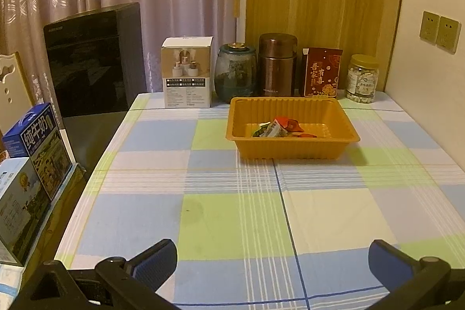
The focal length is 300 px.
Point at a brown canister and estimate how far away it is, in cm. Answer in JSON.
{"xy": [277, 48], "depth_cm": 77.3}
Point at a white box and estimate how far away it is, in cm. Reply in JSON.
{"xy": [185, 82], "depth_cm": 75.5}
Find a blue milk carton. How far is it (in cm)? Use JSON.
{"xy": [34, 137], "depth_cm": 72.5}
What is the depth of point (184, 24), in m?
1.51
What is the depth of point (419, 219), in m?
0.49
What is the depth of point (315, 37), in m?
0.86
